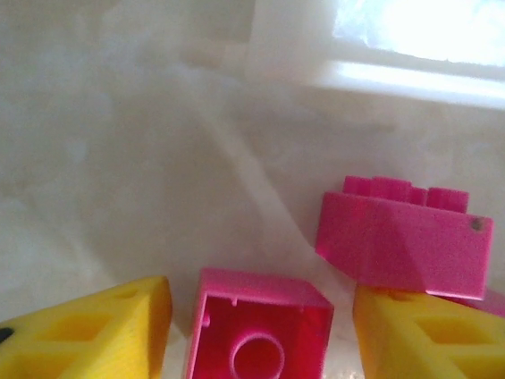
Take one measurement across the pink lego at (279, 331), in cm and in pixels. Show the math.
True size ≈ 3.1 cm
Endpoints: (193, 322), (328, 337)
Apparent size = √((328 - 193)² + (337 - 322)²) = 136 px
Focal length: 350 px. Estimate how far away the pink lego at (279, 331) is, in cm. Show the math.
Distance = focal length × true size / apparent size = 350 × 3.1 / 136 = 8.0 cm
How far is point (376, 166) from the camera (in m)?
0.11
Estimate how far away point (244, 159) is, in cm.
10.3
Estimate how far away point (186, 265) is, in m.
0.10
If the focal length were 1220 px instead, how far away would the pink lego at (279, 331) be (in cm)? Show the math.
Distance = focal length × true size / apparent size = 1220 × 3.1 / 136 = 27.8 cm
